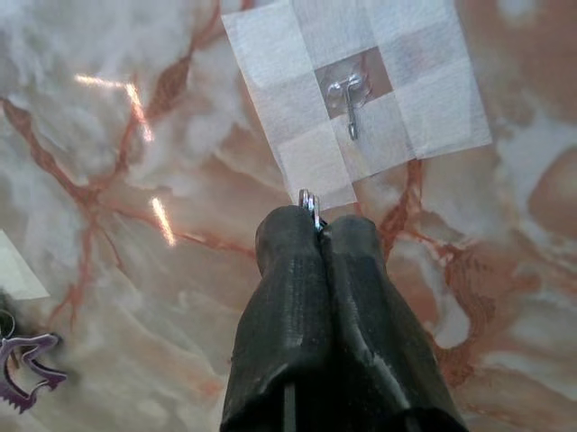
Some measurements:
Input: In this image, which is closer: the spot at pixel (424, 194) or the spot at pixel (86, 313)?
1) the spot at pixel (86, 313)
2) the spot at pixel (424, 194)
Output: 2)
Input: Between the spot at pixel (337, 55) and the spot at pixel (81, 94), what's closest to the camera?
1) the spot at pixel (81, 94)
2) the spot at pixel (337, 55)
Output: 2)
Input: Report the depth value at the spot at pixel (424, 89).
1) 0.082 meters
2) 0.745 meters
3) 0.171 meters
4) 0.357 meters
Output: 3)
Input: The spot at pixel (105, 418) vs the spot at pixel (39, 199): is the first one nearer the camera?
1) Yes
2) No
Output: 2)
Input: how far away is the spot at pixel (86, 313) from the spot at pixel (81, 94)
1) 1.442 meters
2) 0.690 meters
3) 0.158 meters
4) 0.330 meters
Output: 3)
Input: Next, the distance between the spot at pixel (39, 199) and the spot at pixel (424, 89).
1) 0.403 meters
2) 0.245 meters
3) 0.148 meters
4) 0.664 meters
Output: 2)
